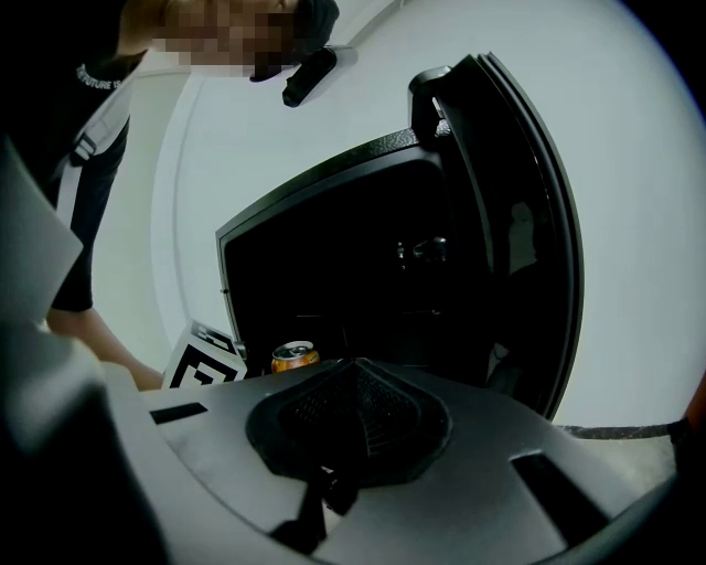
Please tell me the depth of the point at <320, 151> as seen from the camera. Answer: Roughly 83.3 cm
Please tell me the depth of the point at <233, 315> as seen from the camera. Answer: Roughly 24.8 cm
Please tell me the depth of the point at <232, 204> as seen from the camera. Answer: Roughly 55.8 cm
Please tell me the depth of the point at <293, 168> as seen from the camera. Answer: Roughly 73.0 cm
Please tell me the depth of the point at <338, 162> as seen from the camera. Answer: Roughly 13.2 cm
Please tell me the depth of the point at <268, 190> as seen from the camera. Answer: Roughly 65.1 cm
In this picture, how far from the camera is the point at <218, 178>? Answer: Roughly 51.4 cm
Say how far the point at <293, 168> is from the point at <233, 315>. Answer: Roughly 80.5 cm
